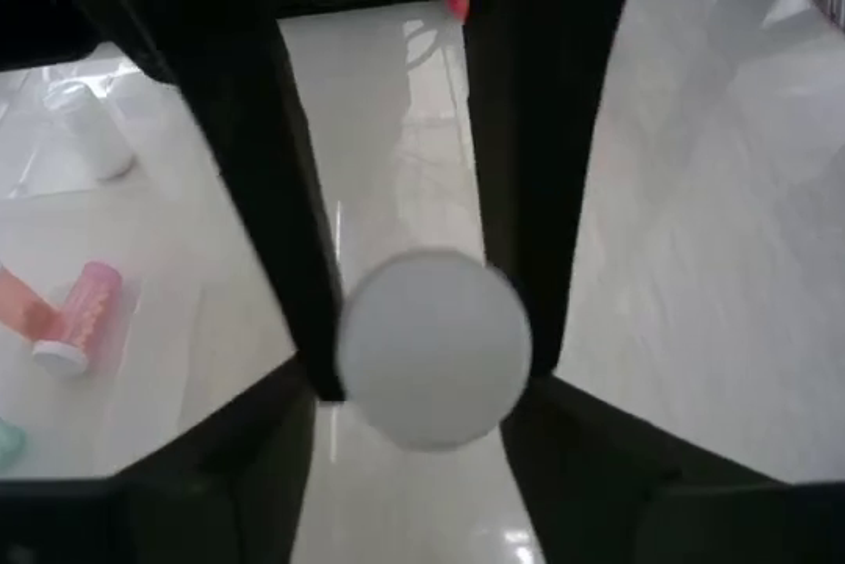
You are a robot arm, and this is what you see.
If this photo were printed and then turned round through a full circle, which side would the pink bottle seen at [66, 347] be on, right or left?

Left

If the frame stays fixed, which way must the picture move to put the pink bottle seen at [66, 347] in the centre, right or left?

Right

